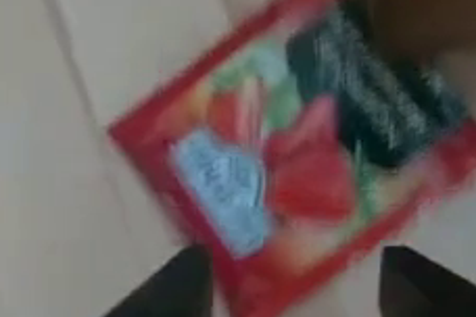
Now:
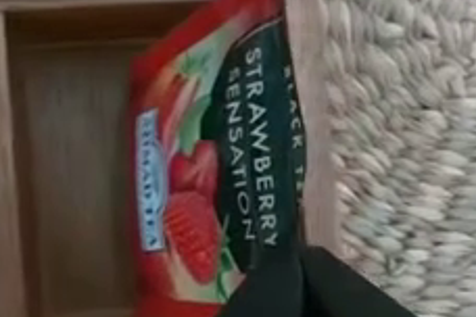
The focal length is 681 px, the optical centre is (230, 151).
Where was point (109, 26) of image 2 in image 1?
out of view
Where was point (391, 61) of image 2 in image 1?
out of view
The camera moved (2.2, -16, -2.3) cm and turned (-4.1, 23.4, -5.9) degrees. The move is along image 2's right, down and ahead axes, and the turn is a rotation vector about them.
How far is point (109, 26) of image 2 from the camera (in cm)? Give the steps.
Same point in image 1: out of view, so can't triangulate
Depth by eye ≈ 16.7 cm
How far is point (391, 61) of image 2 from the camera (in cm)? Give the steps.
Same point in image 1: out of view, so can't triangulate
Depth by eye ≈ 21.1 cm
